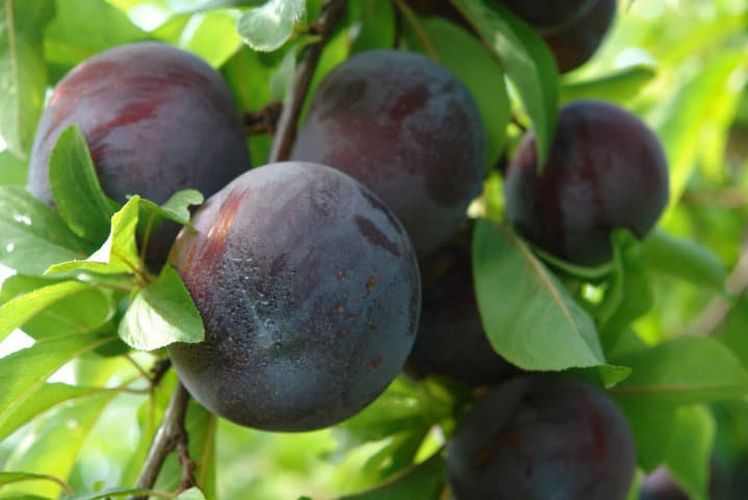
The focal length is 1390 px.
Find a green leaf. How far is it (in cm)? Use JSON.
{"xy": [529, 306], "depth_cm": 34.4}
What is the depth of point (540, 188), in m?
0.391
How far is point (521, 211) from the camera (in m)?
0.396
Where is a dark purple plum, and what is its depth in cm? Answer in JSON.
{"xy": [295, 297], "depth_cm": 27.9}
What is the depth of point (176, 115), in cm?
33.0
